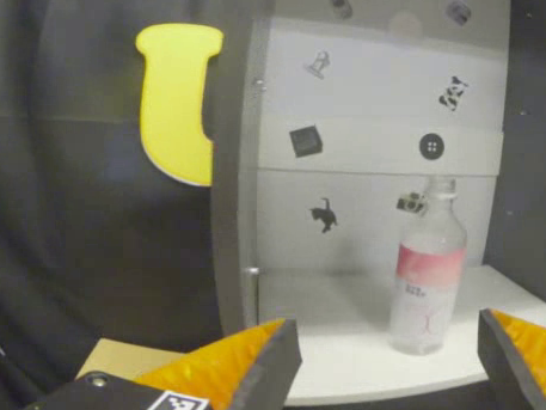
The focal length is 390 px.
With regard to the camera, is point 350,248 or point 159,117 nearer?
point 350,248

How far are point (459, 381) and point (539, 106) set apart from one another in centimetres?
39.5

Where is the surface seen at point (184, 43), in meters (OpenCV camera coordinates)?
(-0.172, -0.304, 0.605)

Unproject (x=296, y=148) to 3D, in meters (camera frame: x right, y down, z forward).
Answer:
(0.030, -0.081, 0.486)

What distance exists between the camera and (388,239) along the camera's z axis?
0.53 metres

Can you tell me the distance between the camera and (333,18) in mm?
435

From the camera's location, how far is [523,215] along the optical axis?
17.20 inches

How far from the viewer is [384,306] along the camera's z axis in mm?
450

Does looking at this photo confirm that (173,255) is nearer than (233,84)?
No

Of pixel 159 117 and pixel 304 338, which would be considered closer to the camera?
pixel 304 338

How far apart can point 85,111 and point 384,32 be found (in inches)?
21.43

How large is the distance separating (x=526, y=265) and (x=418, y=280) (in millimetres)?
239

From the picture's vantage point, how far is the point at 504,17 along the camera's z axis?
1.390 ft

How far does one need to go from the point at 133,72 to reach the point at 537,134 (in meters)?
0.66

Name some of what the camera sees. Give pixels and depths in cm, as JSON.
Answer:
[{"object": "white shelf", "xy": [342, 347], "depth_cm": 37.5}, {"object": "bottle", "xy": [427, 282], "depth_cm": 31.2}]

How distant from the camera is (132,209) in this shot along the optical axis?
2.241 ft

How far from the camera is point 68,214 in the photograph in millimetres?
682

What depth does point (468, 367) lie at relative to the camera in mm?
314
